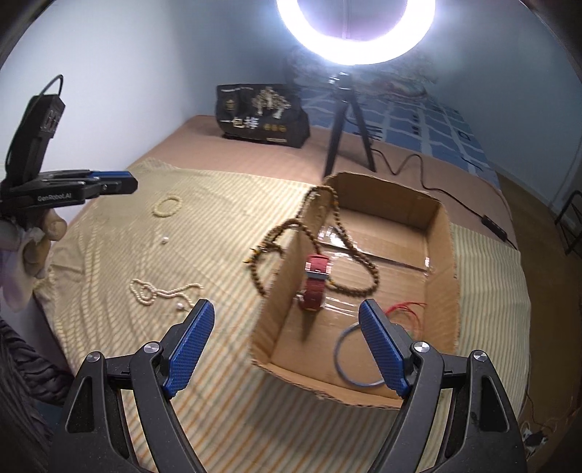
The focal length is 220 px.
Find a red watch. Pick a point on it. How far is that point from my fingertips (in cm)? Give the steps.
Where the fingertips would meet: pixel (288, 303), depth ~ 12.9 cm
Red watch: pixel (318, 268), depth ~ 20.1 cm
Forward = object depth - fingertip depth = 20.1 - 12.9 = 7.2 cm
Right of the fingertips ~ 2.8 cm
Down from the fingertips ~ -1.2 cm
Distance = sqrt(forward**2 + right**2 + down**2) = sqrt(7.2**2 + 2.8**2 + (-1.2)**2) = 7.8 cm
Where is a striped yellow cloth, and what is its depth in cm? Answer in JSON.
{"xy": [243, 419], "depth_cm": 16.5}
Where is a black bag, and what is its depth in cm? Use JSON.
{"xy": [257, 112], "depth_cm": 45.5}
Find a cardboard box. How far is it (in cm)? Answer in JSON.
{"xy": [395, 222], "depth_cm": 30.5}
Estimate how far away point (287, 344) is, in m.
0.210
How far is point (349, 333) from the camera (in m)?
0.213
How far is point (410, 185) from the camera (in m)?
0.380
